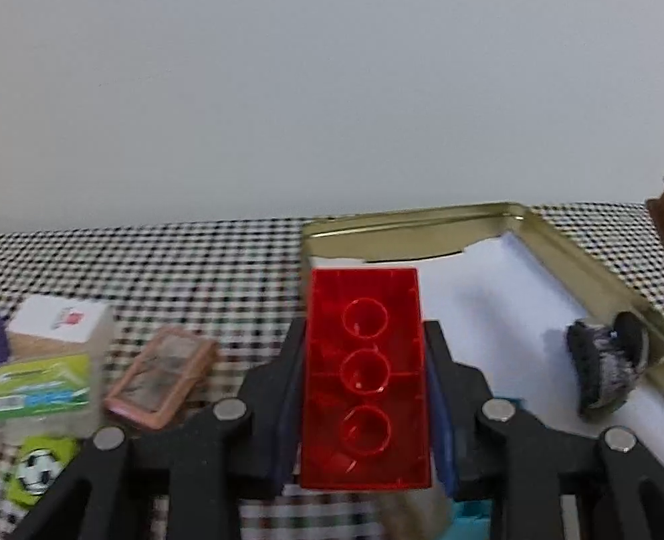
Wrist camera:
Where along the depth axis is the green-labelled box, counting from the camera, in inches? Leave out the unit.
7.1
Where in the image do you see the pink case, and how far from the camera (in inches)?
(161, 375), 8.4 inches
In this picture, how far from the camera is the white box near (59, 321), in inches? Leave out the unit.
8.9
Give me the range from the camera to pixel (428, 518). Answer in inches. Leave out the unit.
6.1
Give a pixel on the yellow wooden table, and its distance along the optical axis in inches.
yellow wooden table not found
